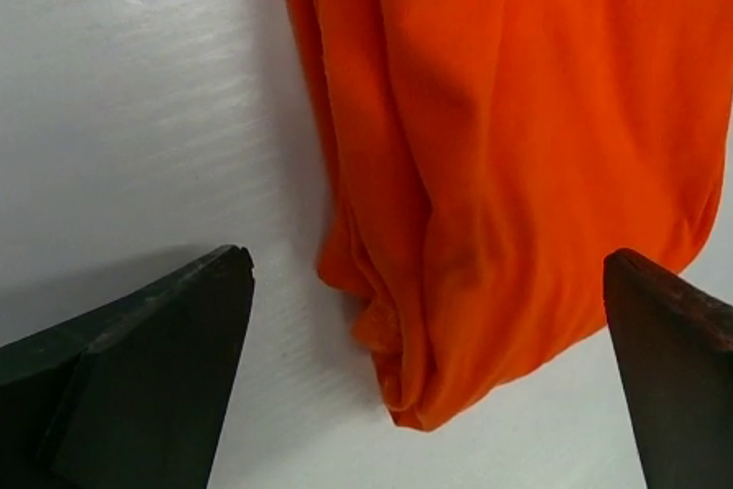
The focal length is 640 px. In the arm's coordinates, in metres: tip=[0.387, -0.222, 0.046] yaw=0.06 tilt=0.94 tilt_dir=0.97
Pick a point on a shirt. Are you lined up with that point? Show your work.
Shirt: at (532, 81)
Going straight down, the gripper lands at: (424, 256)
Offset right in the image ≈ 0.035 m
Offset up in the image ≈ 0.040 m
Image right, in the arm's axes = (cos(yaw), sin(yaw)) = (cos(0.06), sin(0.06)) = (0.998, 0.060)
Image up, in the arm's axes = (-sin(yaw), cos(yaw)) = (-0.060, 0.998)
Move = offset right · image right + offset up · image up = 0.035 · (0.998, 0.060) + 0.040 · (-0.060, 0.998) = (0.033, 0.042) m
Target = tip + move = (0.387, -0.222) + (0.033, 0.042) = (0.420, -0.180) m
Distance to move = √(0.033² + 0.042²) = 0.053 m
Lined up (within 0.02 m)? 0.053 ≥ 0.02, so no
